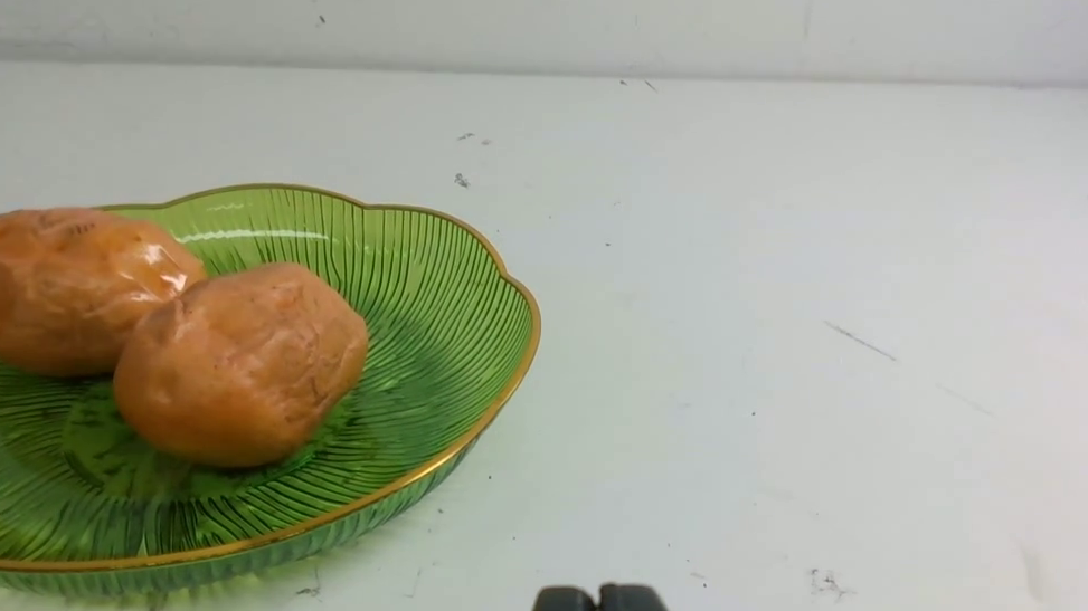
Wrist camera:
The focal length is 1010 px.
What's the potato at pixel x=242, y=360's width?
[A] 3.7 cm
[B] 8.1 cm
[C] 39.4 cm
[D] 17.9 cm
B

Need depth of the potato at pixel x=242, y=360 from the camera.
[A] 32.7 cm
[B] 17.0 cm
A

